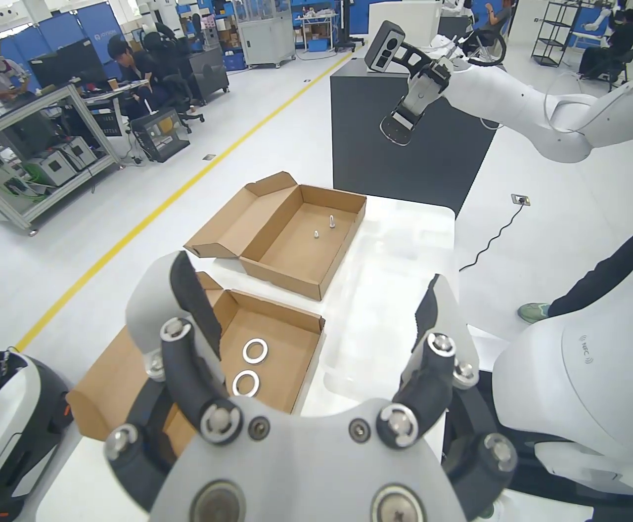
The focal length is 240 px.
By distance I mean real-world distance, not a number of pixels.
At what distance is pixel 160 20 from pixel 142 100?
1534 millimetres

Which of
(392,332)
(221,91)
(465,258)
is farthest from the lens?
(221,91)

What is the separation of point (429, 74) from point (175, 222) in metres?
2.04

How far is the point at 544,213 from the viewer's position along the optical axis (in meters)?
1.63

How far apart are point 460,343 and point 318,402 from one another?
39.1 cm

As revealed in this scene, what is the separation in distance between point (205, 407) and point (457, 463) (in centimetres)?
7.4

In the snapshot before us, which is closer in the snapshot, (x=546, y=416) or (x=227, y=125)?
(x=546, y=416)

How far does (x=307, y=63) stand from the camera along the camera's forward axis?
5.02 m

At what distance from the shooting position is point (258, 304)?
0.50 m

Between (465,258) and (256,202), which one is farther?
(465,258)

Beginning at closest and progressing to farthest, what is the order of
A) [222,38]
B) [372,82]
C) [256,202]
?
[256,202] → [372,82] → [222,38]

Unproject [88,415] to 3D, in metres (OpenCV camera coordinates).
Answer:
(-0.396, 0.272, 0.390)

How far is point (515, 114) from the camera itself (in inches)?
17.38

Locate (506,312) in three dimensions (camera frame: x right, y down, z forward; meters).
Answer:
(1.048, 0.257, 1.207)

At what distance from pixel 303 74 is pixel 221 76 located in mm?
1592

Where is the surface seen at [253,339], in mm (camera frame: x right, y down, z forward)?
(-112, 154, 481)

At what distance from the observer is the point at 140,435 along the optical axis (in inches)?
2.57

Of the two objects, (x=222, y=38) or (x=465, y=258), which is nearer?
(x=465, y=258)

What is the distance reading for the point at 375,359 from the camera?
0.44 metres

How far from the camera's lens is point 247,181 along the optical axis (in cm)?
221.5

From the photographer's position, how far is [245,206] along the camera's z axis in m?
0.81

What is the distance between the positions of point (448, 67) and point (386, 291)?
0.41 meters

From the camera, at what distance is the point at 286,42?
481.0 centimetres
